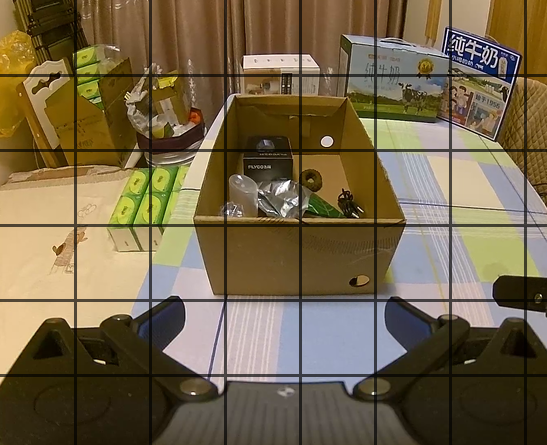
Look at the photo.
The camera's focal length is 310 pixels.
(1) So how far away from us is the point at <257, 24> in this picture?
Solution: 1365 mm
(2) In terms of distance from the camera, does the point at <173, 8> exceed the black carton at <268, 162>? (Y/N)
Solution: Y
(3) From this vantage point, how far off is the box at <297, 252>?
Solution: 315 mm
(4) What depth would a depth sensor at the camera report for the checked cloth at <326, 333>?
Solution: 338 mm
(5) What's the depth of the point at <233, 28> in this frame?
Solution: 1355 mm
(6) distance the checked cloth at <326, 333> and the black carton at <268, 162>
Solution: 276 mm
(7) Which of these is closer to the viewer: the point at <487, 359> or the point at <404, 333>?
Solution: the point at <487, 359>
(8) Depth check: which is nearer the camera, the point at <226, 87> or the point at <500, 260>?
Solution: the point at <500, 260>
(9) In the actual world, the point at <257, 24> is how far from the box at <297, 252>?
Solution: 1506 mm
